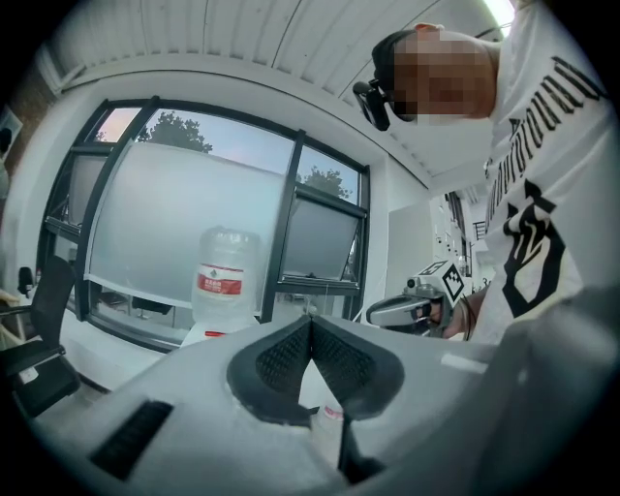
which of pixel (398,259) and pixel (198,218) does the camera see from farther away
I think pixel (398,259).
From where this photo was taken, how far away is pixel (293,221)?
About 130.2 centimeters from the camera.
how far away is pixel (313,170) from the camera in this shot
Approximately 147.6 centimeters.
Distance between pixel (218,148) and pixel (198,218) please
roughly 66.2 centimeters
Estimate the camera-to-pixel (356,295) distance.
It's about 143.8 centimeters away.
